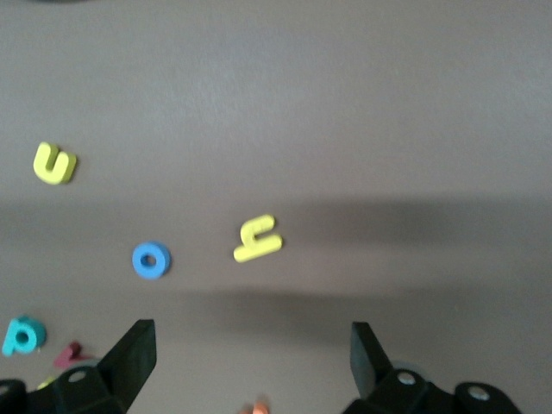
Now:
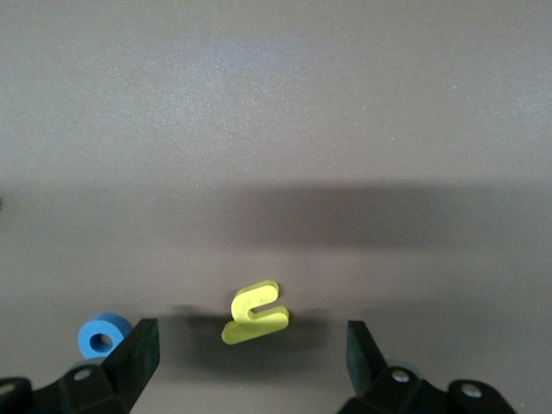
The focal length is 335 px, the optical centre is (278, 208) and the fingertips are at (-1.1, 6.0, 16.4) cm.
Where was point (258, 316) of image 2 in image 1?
[260, 241]
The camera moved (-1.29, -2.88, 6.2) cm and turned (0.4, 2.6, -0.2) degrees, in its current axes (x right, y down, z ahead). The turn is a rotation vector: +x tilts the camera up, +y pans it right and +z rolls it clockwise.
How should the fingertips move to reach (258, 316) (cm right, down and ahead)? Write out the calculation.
Same point in image 1: (260, 241)
Lens distortion: small
With the camera's turn undone = (260, 241) rotated by (-0.4, -2.6, 0.2) degrees = (245, 243)
Parallax in y = 243 - 316 = -73 px
Pixels from centre = 243 - 208 = 35 px
Depth = (focal length * move down - pixels from centre * move ahead) / parallax = (335 * (-2.88) - 35 * 6.2) / (-73) = (-964.8 - 217) / (-73) = -1181.8 / (-73) = 16.2 cm
Right of the camera = (x - centre x) * depth / focal length = (258 - 278) * 16.2 / 335 = -1.0 cm
Down from the camera = (y - centre y) * depth / focal length = (316 - 208) * 16.2 / 335 = 5.2 cm
Offset = (right, down, depth) - fingertips = (-1.0, 5.2, 16.2) - (-1.1, 6.0, 16.4) = (0.1, -0.8, -0.2) cm
Would closing now pinch that exact spot? yes
